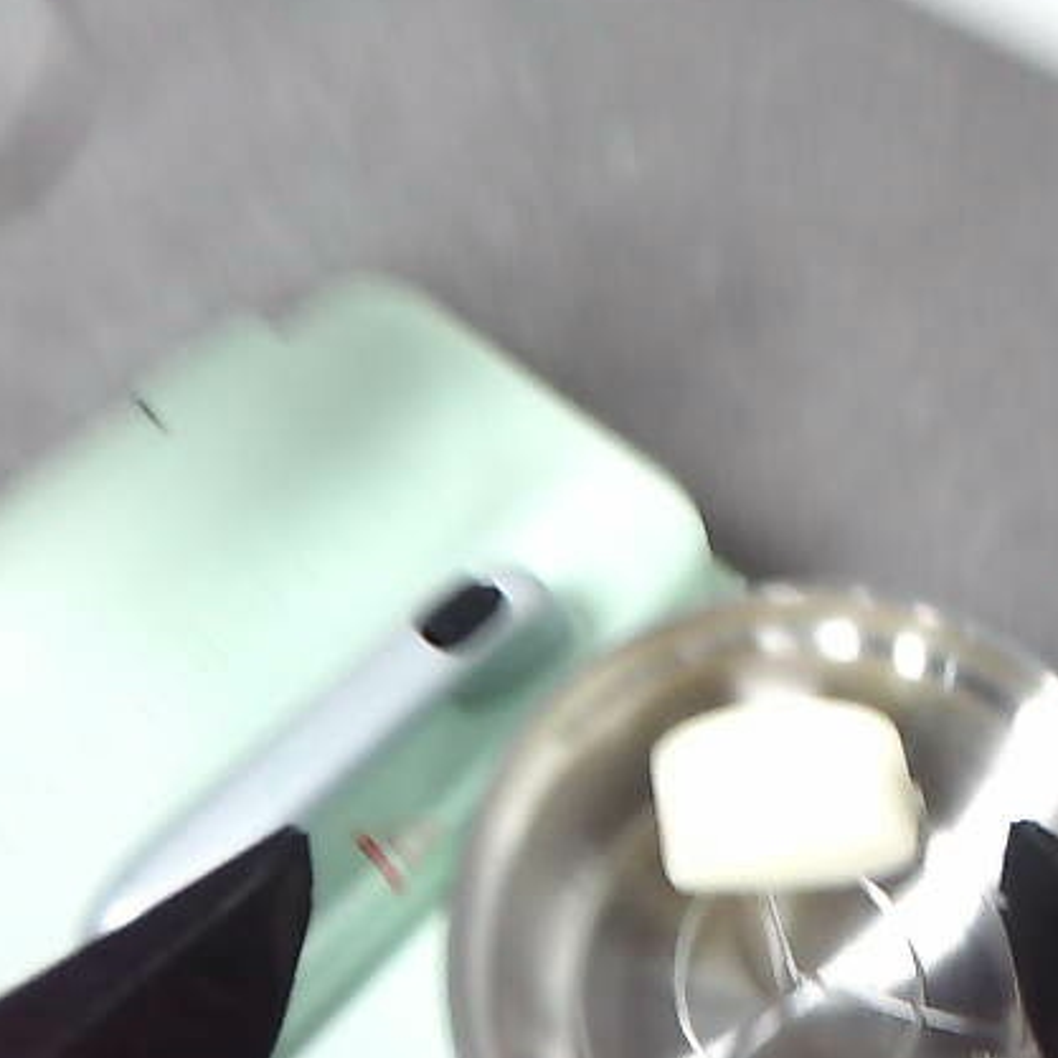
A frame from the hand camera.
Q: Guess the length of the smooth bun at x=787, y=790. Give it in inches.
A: 2.4 inches.
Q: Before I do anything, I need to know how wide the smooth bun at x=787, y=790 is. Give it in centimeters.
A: 4.3 centimeters.
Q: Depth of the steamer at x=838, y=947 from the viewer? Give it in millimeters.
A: 280 millimeters.
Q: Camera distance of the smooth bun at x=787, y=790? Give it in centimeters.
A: 25.8 centimeters.
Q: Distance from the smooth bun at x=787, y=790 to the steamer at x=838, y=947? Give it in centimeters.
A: 5.0 centimeters.
